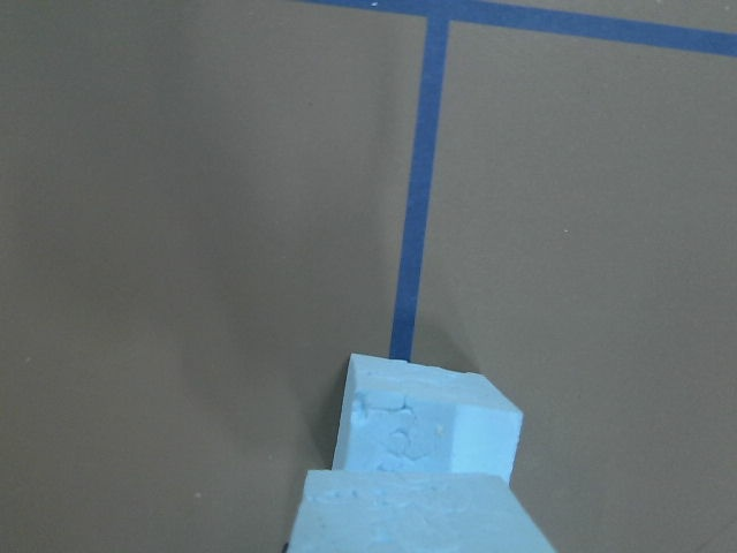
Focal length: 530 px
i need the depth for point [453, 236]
Maybe 242 millimetres.

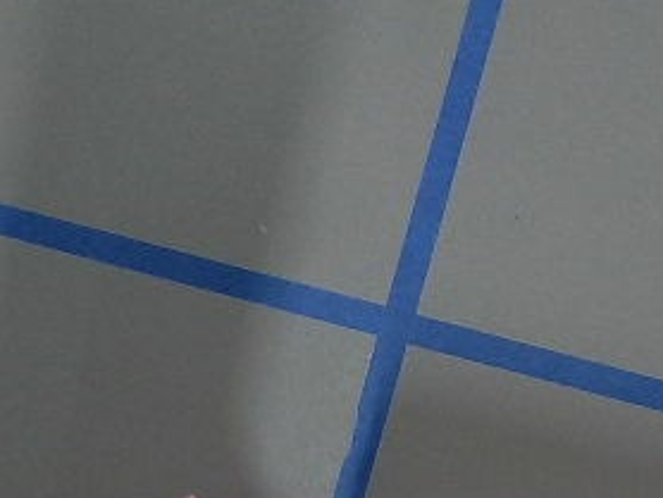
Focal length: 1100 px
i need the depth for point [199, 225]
Maybe 361 millimetres.

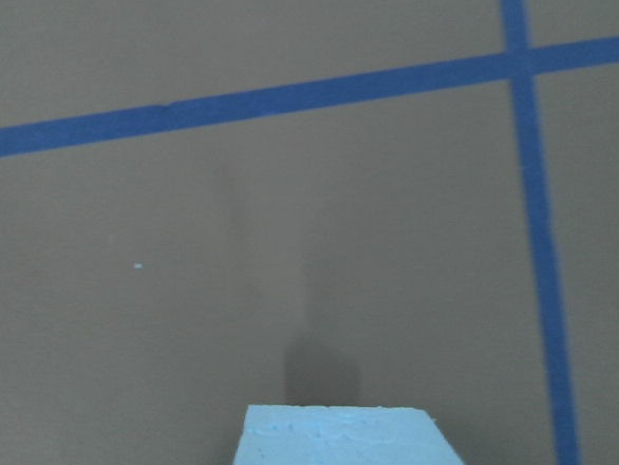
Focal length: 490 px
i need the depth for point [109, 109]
Maybe 174 millimetres.

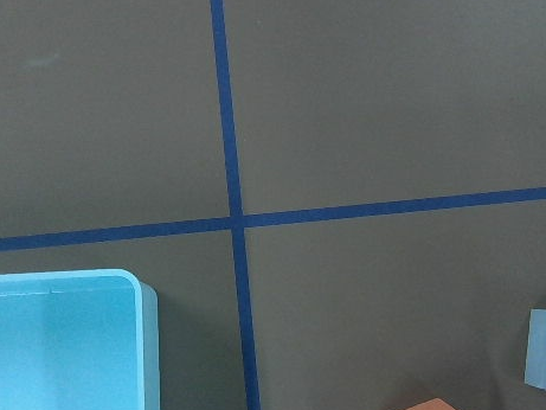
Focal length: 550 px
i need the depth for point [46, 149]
Maybe 446 millimetres.

